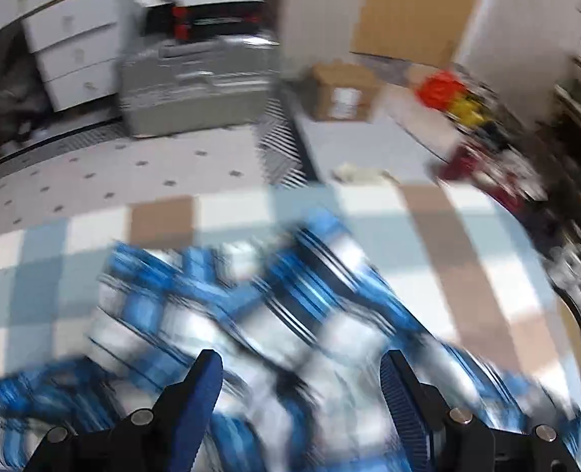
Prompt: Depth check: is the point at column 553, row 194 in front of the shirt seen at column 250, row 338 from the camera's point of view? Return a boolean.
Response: False

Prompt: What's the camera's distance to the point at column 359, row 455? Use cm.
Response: 14.1

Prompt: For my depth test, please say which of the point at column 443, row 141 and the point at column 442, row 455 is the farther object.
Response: point at column 443, row 141

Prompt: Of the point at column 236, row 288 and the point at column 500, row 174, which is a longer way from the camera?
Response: point at column 500, row 174

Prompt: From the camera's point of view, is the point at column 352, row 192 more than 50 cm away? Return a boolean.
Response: False

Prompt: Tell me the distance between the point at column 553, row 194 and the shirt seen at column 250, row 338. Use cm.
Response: 128.2

